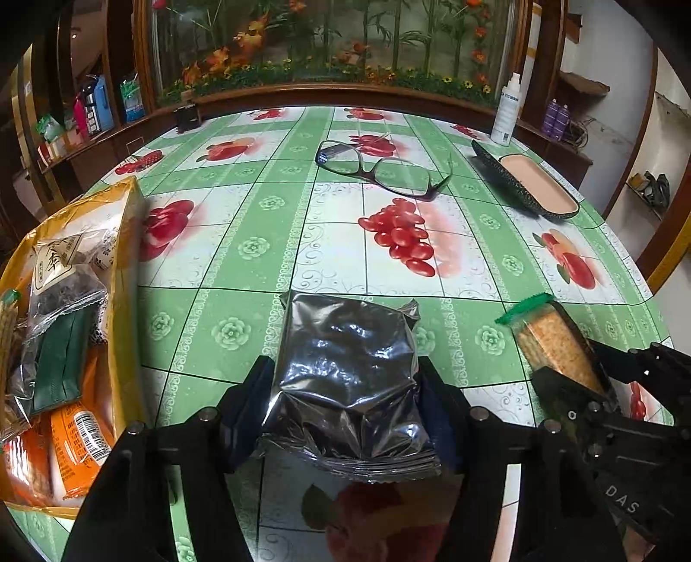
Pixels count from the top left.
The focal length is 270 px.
[request] what depth is the yellow bag @ x=125, y=241 at
A. 25.2 cm
B. 13.8 cm
[reply] B
[request] Is the spot at x=337, y=225 or is the foil snack pouch @ x=347, y=381 the farther one from the camera?
A. the foil snack pouch @ x=347, y=381
B. the spot at x=337, y=225
[reply] B
[request] Which of the spot at x=400, y=465 and the spot at x=143, y=391 is at the greater distance from the camera?
A. the spot at x=400, y=465
B. the spot at x=143, y=391
[reply] B
[request] Does the spot at x=258, y=217 fall at a range of less than 9 cm from the camera?
A. No
B. Yes
[reply] A
